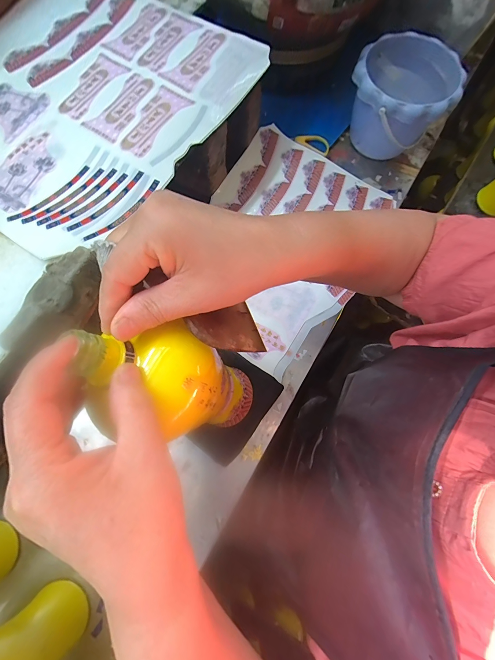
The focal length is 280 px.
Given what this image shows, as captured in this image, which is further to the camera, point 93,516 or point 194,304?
point 194,304

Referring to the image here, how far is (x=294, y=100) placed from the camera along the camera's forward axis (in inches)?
21.62

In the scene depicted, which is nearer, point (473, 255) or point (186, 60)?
point (473, 255)

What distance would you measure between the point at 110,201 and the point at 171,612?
367 mm

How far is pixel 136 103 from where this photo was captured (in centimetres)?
36.4

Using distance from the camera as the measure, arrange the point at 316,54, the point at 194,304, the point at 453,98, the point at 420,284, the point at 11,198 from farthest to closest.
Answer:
1. the point at 316,54
2. the point at 453,98
3. the point at 11,198
4. the point at 420,284
5. the point at 194,304

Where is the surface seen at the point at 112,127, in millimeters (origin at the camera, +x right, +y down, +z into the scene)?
(-169, -254, 357)

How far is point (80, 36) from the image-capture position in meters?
0.397

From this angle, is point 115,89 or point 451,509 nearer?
point 451,509

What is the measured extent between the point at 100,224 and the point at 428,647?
0.432 m

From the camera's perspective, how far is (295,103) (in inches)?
21.81

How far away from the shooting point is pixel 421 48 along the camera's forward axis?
0.470 metres

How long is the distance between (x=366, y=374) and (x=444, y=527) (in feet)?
0.449

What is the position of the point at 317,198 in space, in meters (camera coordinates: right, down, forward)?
(0.123, -0.229, 0.498)

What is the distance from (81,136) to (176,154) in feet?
0.412

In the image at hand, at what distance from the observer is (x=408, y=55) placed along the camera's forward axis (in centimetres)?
48.1

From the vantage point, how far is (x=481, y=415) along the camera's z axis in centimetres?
19.7

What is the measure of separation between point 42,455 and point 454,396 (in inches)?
9.43

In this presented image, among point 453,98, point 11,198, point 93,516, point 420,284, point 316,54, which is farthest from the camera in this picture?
point 316,54

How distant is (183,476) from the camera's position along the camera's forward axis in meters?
0.371

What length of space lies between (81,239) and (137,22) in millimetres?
344

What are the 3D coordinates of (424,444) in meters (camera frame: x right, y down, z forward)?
(0.114, 0.074, 0.183)

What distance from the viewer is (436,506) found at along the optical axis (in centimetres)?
20.0
